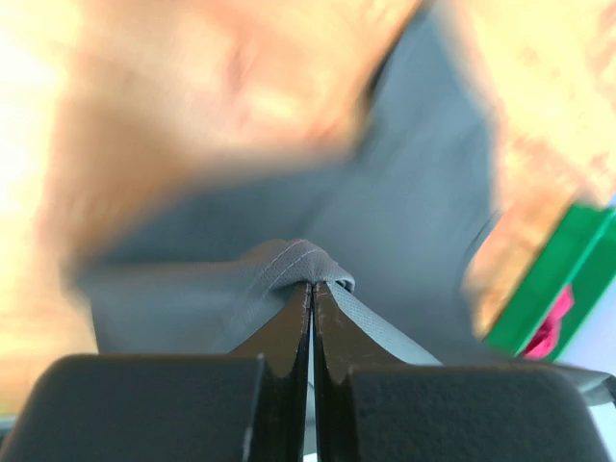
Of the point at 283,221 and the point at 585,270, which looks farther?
the point at 585,270

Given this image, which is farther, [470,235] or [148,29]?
[470,235]

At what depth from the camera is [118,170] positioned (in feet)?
0.772

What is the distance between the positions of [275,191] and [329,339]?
23.0cm

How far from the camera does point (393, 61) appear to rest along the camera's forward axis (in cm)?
31.0

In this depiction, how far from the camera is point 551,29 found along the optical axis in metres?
0.402

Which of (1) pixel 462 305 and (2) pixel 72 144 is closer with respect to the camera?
(2) pixel 72 144

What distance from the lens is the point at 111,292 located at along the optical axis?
256mm

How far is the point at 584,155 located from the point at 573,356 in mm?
450

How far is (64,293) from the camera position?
0.249 meters

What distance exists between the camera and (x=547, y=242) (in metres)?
0.640

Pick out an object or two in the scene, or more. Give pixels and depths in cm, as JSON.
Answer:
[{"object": "hem", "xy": [307, 263], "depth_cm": 14.9}]

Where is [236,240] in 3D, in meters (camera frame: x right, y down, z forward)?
(-0.063, 0.005, 0.304)

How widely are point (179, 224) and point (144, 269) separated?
4.0cm

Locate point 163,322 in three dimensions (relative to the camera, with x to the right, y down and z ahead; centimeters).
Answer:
(-10.1, 5.9, 24.9)

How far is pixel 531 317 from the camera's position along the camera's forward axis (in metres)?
0.622

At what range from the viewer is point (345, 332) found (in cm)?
8.9

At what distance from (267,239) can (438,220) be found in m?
0.223
